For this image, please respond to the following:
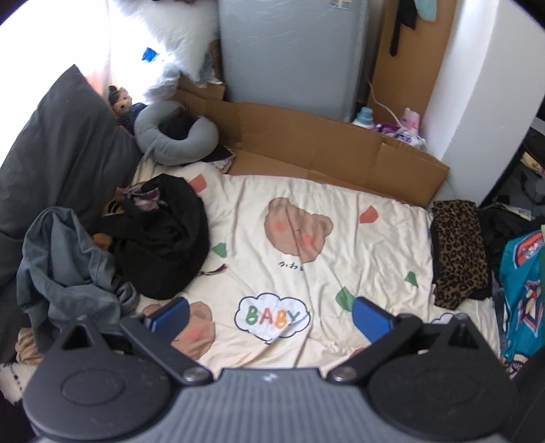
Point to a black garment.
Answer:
(167, 245)

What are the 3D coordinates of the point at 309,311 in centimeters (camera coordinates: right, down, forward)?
(9.6, 15.8, 56.6)

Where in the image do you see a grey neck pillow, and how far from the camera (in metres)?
[175,134], 0.721 metres

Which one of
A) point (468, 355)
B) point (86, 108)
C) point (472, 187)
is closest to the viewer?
point (468, 355)

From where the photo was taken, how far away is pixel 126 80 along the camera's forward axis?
62.0 centimetres

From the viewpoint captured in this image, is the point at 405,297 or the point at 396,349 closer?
the point at 396,349

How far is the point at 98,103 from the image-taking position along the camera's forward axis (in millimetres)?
523

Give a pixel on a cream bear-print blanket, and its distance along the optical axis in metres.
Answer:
(340,265), 0.632 metres

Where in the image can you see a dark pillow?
[58,143]

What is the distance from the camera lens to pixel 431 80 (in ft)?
2.03

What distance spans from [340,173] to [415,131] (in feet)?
1.04

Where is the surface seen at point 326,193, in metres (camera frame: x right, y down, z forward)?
(0.181, -0.154, 0.755)

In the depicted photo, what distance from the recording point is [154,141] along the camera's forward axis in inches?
25.63

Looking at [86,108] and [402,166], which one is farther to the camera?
[402,166]

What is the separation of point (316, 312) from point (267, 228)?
10.34 inches

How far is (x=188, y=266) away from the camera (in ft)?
1.91

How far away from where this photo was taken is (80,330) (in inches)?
3.08

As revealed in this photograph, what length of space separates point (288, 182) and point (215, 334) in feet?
1.64

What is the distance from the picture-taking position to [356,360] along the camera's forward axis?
6.8 cm

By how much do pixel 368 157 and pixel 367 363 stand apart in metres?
0.76

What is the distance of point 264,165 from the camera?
0.85 meters

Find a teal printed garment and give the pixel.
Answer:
(521, 296)

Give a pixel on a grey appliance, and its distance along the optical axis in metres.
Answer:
(293, 54), 0.576 metres
